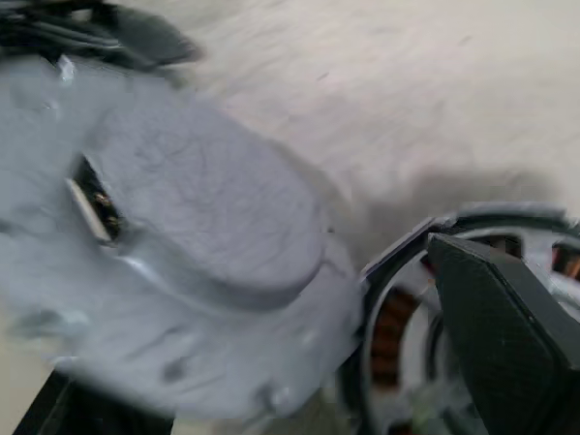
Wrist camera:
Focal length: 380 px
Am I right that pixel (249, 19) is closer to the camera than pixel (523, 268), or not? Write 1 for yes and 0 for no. 0
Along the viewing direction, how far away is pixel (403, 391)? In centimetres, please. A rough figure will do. 10 cm from the camera.
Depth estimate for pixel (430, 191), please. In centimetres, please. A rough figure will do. The depth is 15 cm.
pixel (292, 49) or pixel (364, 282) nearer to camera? That's pixel (364, 282).
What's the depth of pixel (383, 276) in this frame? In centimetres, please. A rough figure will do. About 11 cm.
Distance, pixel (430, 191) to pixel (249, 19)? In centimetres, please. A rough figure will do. approx 17 cm
